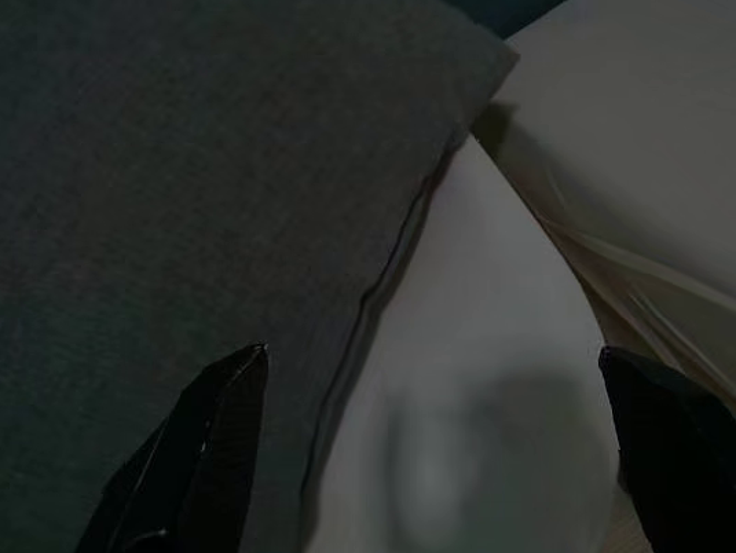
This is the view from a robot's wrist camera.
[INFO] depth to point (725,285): 26.5 centimetres
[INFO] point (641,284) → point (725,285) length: 5.1 centimetres
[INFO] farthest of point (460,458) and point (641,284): Point (641,284)
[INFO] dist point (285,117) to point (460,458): 16.7 centimetres
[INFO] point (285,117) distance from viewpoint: 24.8 centimetres
